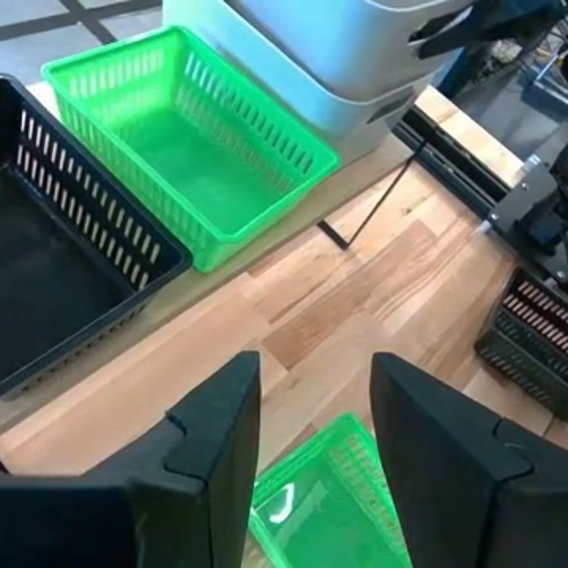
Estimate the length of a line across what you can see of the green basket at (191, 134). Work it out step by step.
Physical size ≈ 15.1 cm
Opposite edges: (114, 43), (276, 221)
Size in the image = √((276 - 114)² + (221 - 43)²) = 241 px
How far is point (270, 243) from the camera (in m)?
0.347
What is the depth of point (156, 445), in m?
0.066
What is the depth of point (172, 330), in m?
0.454
